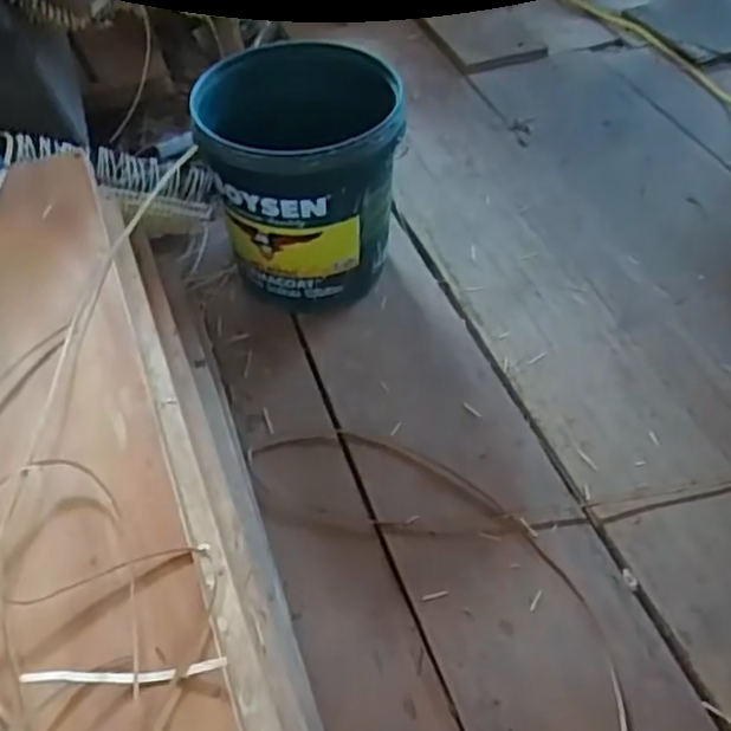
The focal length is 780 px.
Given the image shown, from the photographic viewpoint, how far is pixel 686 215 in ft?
4.51

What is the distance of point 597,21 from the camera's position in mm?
2044

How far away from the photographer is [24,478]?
683mm

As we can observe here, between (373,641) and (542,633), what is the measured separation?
0.662ft

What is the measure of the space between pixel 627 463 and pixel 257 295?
660mm

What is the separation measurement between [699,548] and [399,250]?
0.70 meters

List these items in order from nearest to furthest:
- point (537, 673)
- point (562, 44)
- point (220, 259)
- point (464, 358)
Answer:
point (537, 673) < point (464, 358) < point (220, 259) < point (562, 44)

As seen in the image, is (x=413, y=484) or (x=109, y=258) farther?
(x=413, y=484)

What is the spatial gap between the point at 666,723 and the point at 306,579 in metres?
0.45

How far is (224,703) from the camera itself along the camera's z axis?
0.58 metres

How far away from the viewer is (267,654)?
2.379ft

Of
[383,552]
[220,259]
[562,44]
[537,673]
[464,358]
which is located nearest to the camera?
[537,673]

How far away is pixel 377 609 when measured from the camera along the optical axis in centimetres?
96.1

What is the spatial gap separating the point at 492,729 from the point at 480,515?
0.881 ft

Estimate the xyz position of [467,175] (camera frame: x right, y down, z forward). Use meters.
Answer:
(0.203, -0.376, 1.536)

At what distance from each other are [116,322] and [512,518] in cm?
56.1

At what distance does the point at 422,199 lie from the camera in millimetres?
1525

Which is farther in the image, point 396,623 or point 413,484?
point 413,484

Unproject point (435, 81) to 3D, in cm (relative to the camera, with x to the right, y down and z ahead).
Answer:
(16.2, -65.3, 178.0)

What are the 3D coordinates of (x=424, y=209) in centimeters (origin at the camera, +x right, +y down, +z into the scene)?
(11.4, -30.3, 151.1)

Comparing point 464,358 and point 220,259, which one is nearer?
point 464,358

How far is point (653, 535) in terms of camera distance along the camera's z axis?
1005 millimetres

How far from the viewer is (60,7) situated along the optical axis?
1.19 meters
